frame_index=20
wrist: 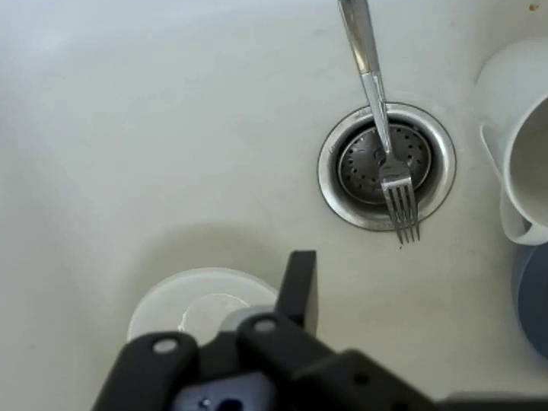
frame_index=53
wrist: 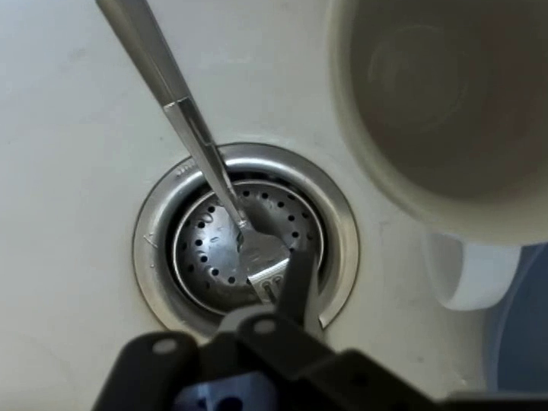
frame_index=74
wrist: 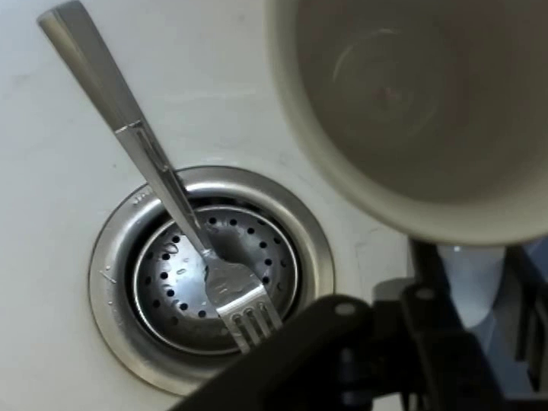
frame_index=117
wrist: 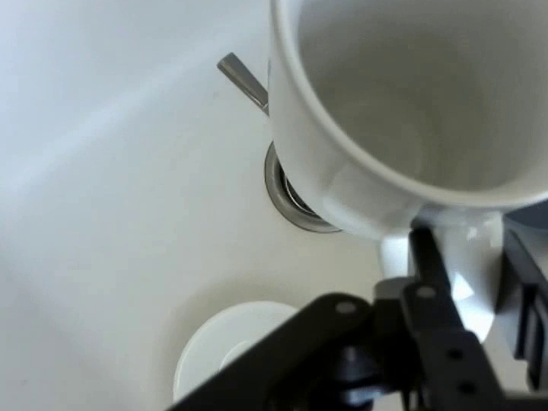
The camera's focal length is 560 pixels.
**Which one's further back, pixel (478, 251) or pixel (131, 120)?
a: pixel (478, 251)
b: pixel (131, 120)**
b

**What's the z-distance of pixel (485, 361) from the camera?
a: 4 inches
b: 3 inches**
a

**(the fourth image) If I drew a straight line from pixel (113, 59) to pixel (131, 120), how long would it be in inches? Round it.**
2 inches

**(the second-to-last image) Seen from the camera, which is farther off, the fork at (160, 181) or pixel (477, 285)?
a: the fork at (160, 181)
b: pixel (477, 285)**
a

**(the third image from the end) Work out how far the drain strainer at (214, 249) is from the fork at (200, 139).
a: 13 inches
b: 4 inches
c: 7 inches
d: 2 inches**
d

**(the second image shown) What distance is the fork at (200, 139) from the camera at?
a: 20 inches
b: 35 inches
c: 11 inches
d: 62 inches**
c

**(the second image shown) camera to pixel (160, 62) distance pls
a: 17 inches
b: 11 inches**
b

